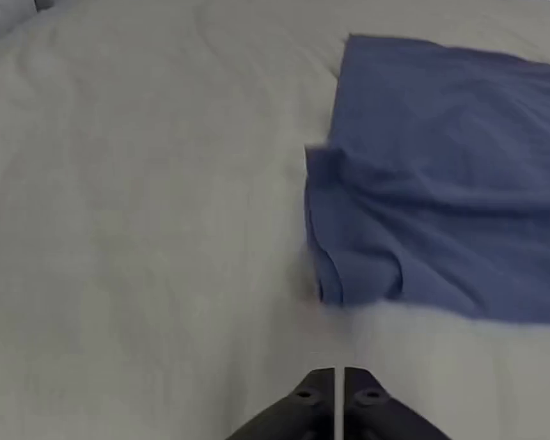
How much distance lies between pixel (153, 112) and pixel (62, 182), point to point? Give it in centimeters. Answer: 10.5
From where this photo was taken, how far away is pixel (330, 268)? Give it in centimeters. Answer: 19.3
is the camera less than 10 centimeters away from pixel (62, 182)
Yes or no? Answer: no
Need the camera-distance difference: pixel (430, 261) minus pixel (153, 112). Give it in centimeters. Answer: -13.1
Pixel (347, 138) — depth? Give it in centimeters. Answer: 26.8
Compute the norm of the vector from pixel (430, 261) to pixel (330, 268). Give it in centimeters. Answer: 5.7
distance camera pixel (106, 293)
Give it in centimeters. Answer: 20.2
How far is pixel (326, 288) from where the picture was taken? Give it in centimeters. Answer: 18.7
